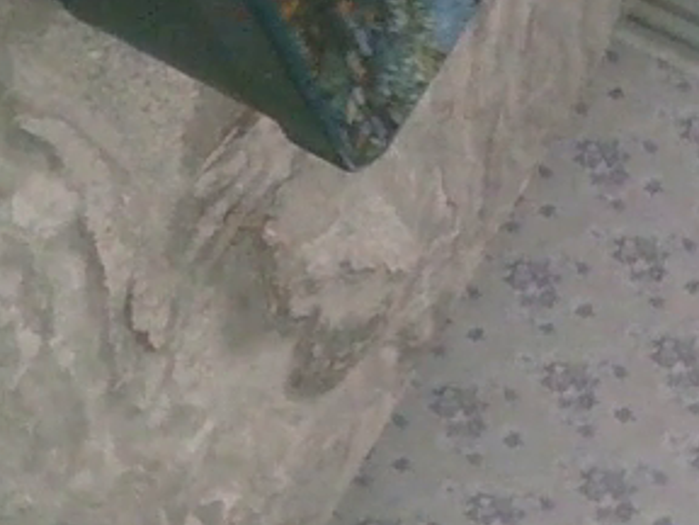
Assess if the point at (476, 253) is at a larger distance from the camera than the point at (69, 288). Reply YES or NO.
YES
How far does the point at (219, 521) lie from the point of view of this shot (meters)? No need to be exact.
About 0.49 m
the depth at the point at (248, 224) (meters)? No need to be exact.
About 0.36 m
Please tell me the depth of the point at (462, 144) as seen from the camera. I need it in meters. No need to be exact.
About 0.55 m
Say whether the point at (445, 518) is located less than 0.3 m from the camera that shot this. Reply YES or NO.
NO
